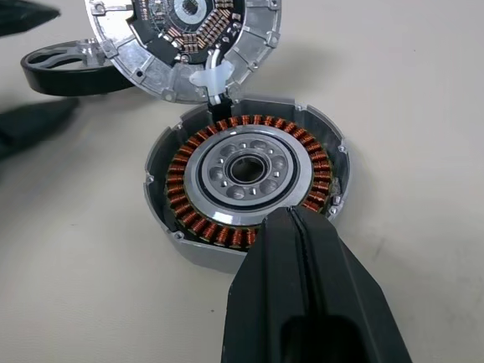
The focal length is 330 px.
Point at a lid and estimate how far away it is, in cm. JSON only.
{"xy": [188, 40], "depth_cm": 16.4}
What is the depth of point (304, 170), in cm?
14.9
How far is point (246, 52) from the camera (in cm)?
17.1
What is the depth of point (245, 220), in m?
0.14
